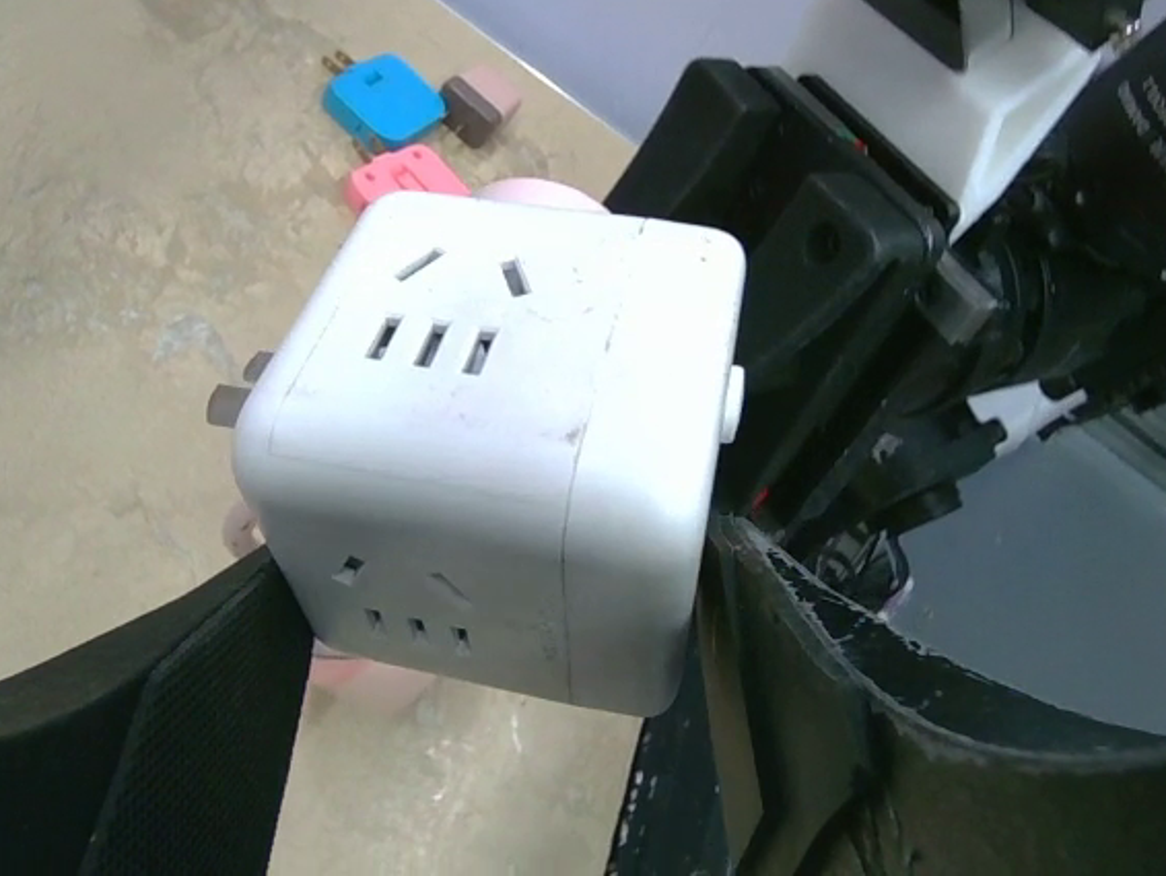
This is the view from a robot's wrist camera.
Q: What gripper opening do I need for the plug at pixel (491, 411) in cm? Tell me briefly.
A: About 5.6 cm.
